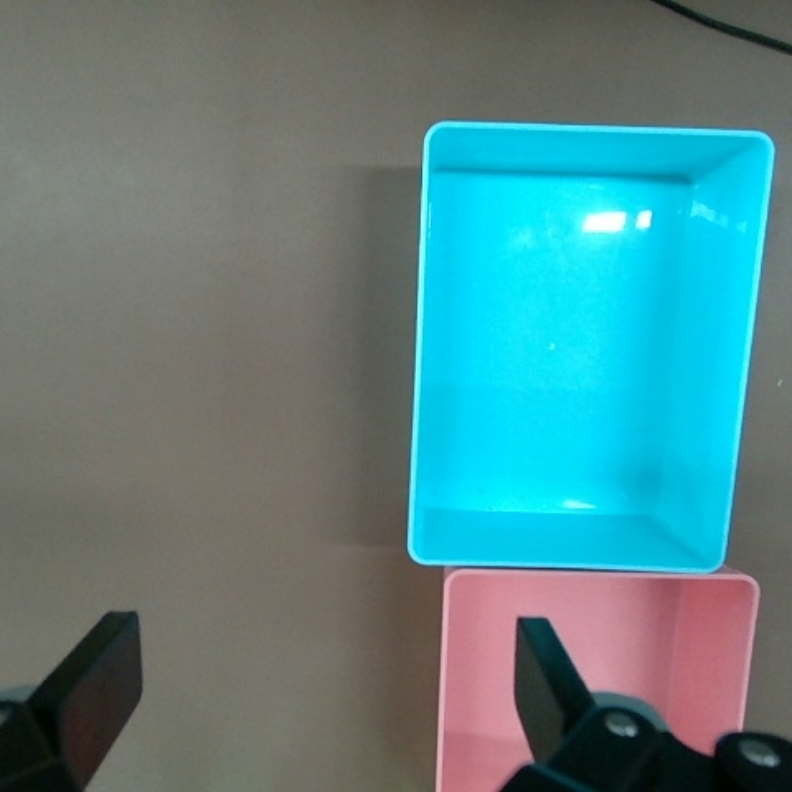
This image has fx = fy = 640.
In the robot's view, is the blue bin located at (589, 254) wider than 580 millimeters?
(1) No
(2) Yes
1

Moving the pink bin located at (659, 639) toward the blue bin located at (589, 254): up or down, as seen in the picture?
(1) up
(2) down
1

